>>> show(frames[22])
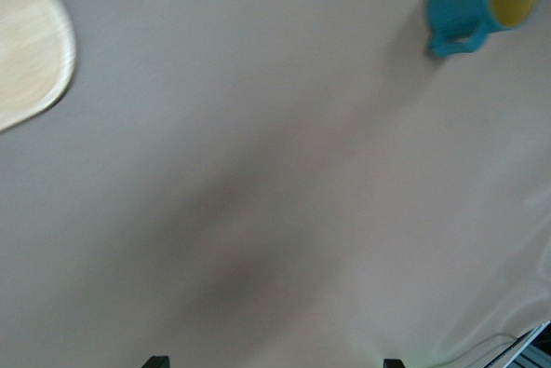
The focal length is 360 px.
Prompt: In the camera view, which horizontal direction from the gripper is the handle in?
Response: Right.

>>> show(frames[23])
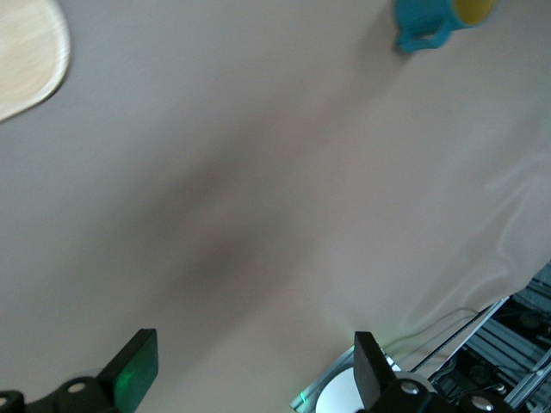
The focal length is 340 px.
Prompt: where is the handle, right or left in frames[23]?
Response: Right.

